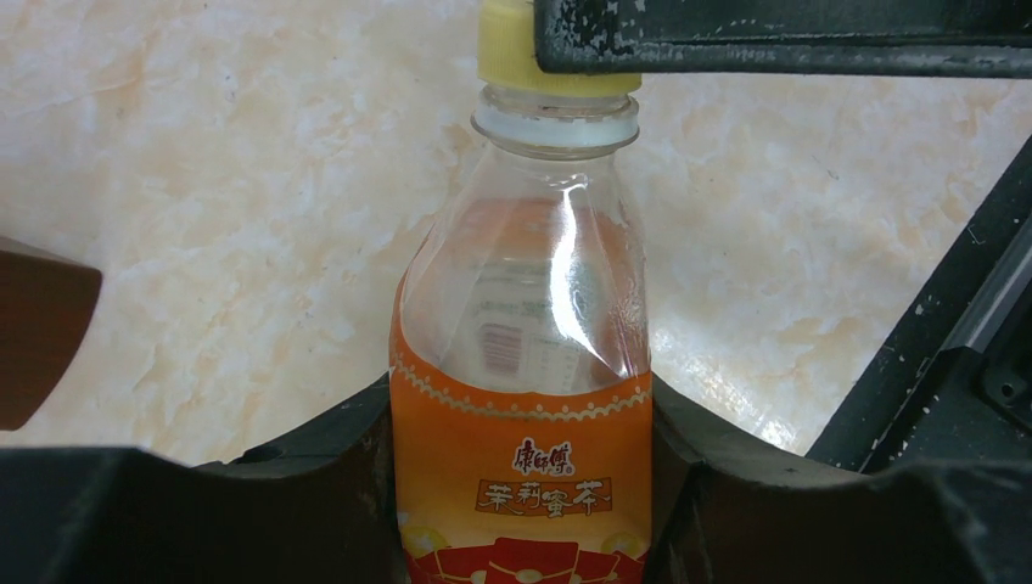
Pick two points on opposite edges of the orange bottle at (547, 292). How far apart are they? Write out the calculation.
Physical size ≈ 4.8 cm
Edges: (398, 292), (644, 292)
Size in the image = 644 - 398 = 246 px
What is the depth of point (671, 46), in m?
0.074
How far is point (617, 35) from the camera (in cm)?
7.4
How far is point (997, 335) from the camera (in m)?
0.315
